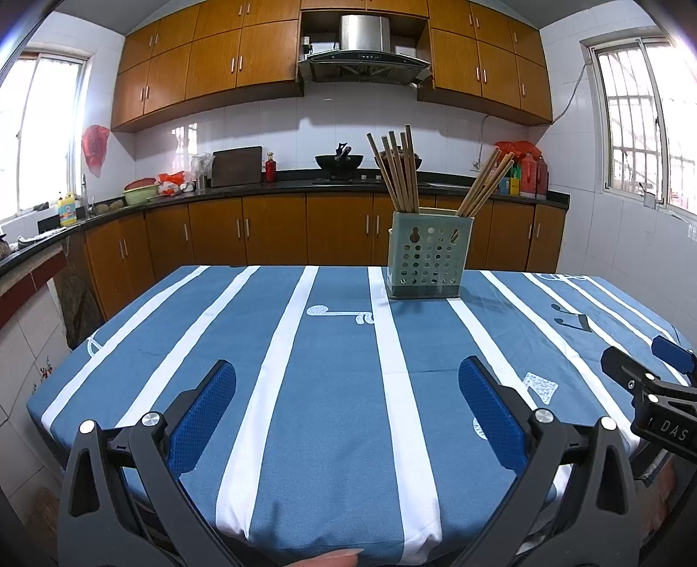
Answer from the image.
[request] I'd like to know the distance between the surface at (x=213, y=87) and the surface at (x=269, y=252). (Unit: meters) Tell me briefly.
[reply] The surface at (x=213, y=87) and the surface at (x=269, y=252) are 1.24 m apart.
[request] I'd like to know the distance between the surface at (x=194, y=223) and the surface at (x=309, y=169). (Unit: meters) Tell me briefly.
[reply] The surface at (x=194, y=223) and the surface at (x=309, y=169) are 0.94 m apart.
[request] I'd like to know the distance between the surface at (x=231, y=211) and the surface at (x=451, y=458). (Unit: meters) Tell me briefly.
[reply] The surface at (x=231, y=211) and the surface at (x=451, y=458) are 1.58 m apart.
